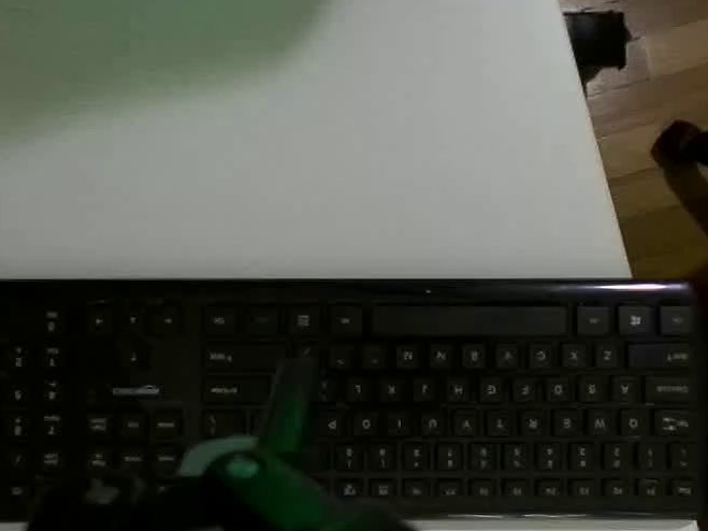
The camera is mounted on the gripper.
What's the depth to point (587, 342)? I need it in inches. 17.5 inches
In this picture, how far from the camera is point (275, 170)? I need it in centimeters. 46.3 centimeters
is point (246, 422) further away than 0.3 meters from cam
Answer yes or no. Yes
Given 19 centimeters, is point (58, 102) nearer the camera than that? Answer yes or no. No
